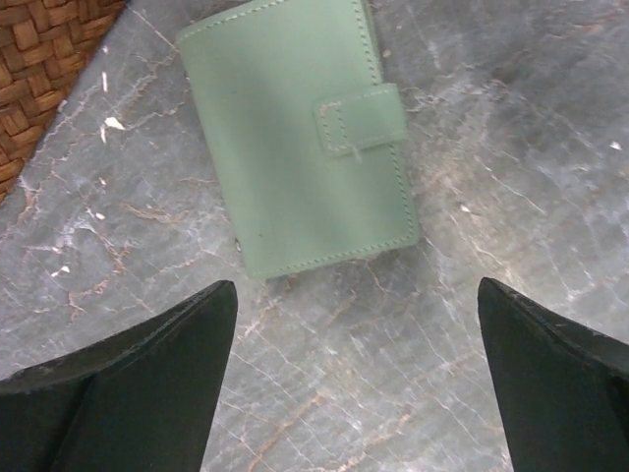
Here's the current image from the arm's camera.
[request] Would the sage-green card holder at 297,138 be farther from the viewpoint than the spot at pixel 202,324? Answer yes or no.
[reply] Yes.
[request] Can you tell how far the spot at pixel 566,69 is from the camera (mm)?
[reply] 171 mm.
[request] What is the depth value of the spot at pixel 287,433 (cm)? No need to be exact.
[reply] 22 cm.
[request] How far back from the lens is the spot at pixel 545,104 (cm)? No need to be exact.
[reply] 17 cm.
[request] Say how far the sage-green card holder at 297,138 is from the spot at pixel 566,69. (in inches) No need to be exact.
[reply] 5 in.
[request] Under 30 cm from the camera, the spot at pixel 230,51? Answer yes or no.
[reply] Yes.
